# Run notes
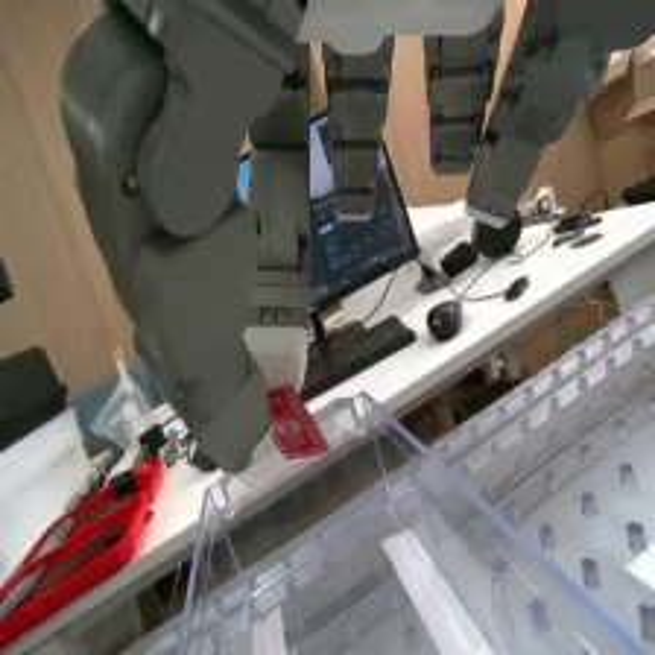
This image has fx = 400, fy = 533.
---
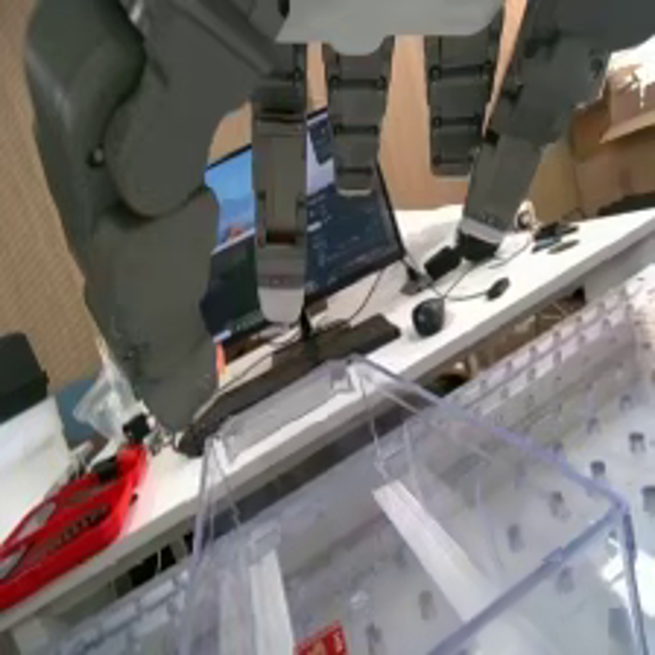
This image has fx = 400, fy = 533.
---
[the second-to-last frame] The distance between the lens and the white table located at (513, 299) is 69.0 cm.
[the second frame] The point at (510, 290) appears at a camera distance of 72.0 cm.
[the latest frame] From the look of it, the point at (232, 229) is 94.1 cm from the camera.
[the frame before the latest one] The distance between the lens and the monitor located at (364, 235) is 93.9 cm.
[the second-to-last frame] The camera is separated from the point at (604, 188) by 294.6 cm.
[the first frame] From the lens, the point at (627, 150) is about 272.1 cm away.
